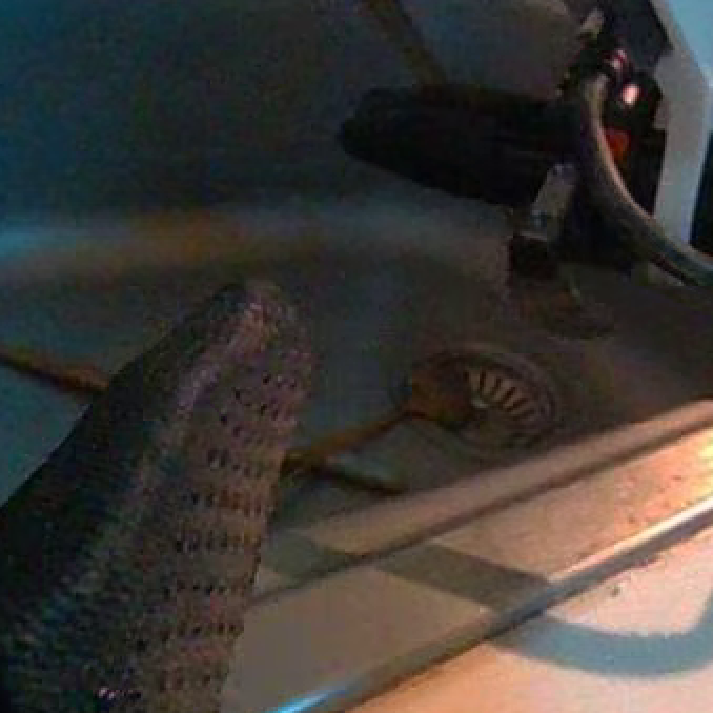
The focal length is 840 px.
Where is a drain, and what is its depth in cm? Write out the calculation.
Pixel: (482, 398)
Endpoints: (411, 380), (560, 423)
Apparent span = sqrt((560 - 411)^2 + (423 - 380)^2) = 155 px
Physical span ≈ 8.8 cm
Depth = focal length * physical span / apparent span = 840 * 8.8 / 155 = 47.7 cm
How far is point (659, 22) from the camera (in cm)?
20.3
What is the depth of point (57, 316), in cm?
42.0
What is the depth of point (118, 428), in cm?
7.1
